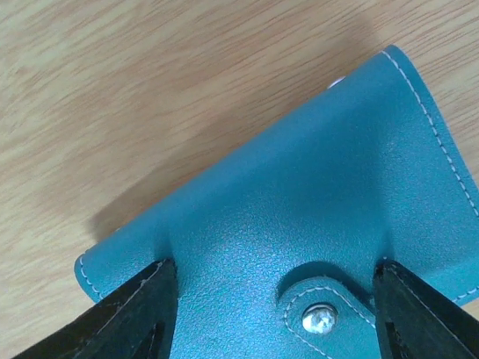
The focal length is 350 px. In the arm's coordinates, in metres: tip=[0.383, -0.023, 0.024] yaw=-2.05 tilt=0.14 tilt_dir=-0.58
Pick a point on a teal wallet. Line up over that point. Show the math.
Teal wallet: pixel (358, 179)
Spot straight below the gripper: (274, 279)
Gap right in the picture ≈ 0.021 m
Gap up in the picture ≈ 0.029 m
Picture right, in the arm's axes = (cos(yaw), sin(yaw)) = (cos(-2.05), sin(-2.05)) = (-0.461, -0.887)
Picture up, in the arm's axes = (-sin(yaw), cos(yaw)) = (0.887, -0.461)
Move = gap right * picture right + gap up * picture up = 0.021 * (-0.461, -0.887) + 0.029 * (0.887, -0.461) = (0.016, -0.032) m
Target = tip + move = (0.383, -0.023) + (0.016, -0.032) = (0.399, -0.055) m
Distance to move = sqrt(0.016^2 + (-0.032)^2) = 0.036 m
Lined up to begin with (within 0.02 m)? 0.036 >= 0.02, so no
